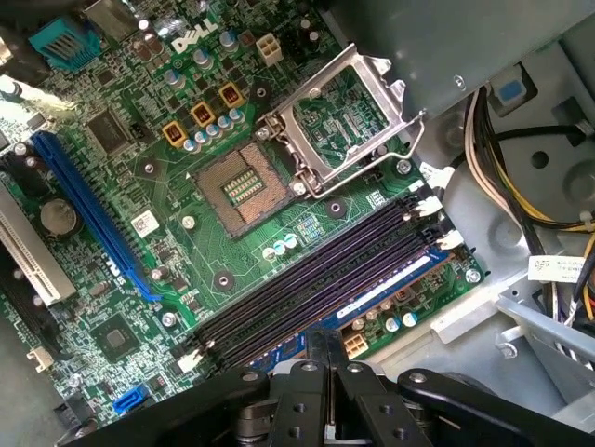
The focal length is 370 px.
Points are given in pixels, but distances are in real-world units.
Compute the norm of the vector from the spot at x=149, y=426 to the spot at x=152, y=394.
Answer:
150mm.
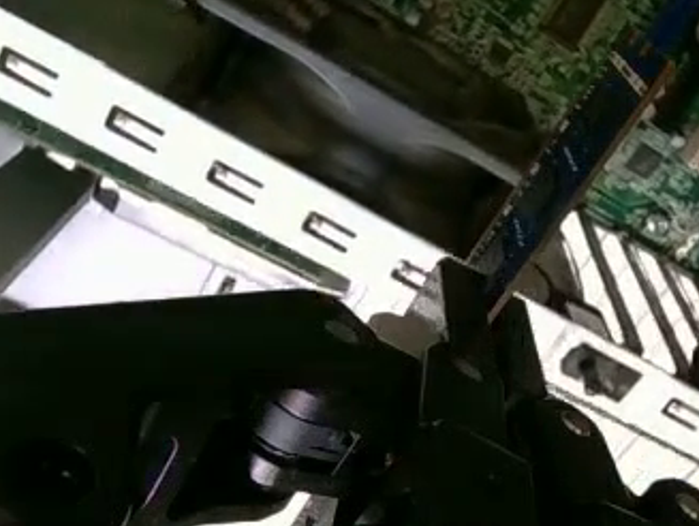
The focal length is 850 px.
Compute the norm of the vector from the spot at x=340, y=249 to the spot at x=103, y=3.
Answer:
91mm.
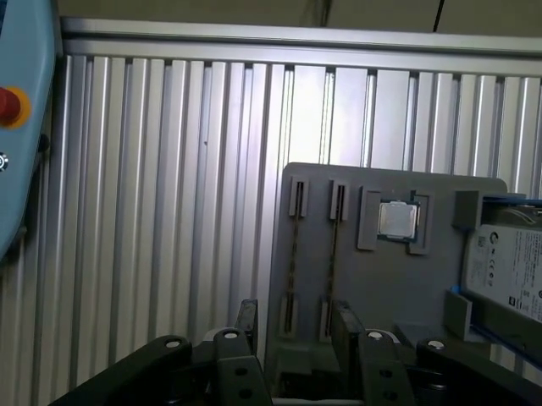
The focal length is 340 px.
Compute the norm of the vector from the spot at x=414, y=182 to the spot at x=380, y=188.
Answer:
33mm.
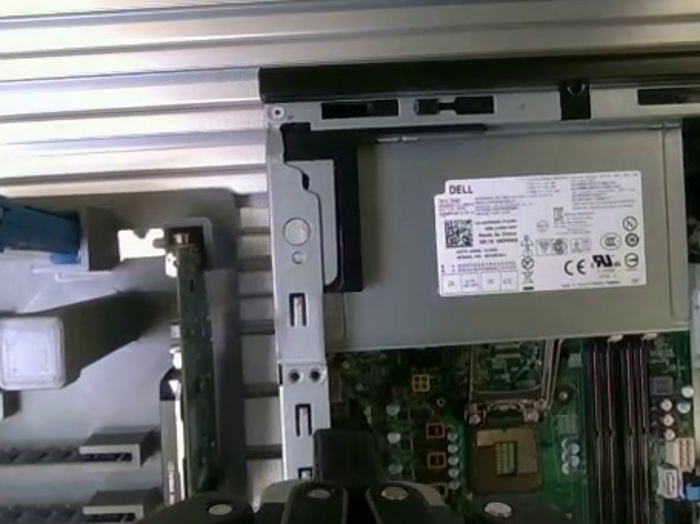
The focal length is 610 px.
Compute the norm of the vector from the spot at x=283, y=392 to the spot at x=11, y=106.
Answer:
281mm.
